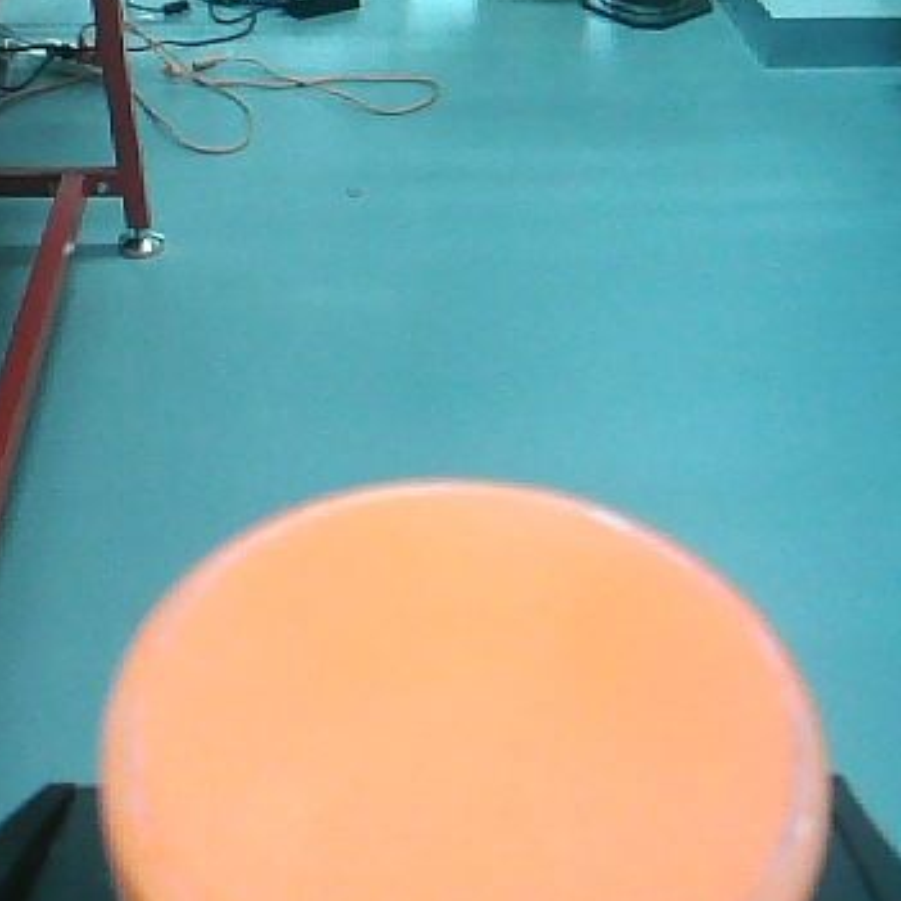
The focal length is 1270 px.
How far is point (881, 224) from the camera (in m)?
2.219
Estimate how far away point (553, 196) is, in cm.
226.1
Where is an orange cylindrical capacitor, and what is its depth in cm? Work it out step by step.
Position in the image: (468, 740)
Opposite edges: (103, 826), (827, 826)
Apparent span = 827 - 103 = 724 px
Physical span ~ 4.9 cm
Depth = focal length * physical span / apparent span = 1270 * 4.9 / 724 = 8.6 cm
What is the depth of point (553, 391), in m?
1.850
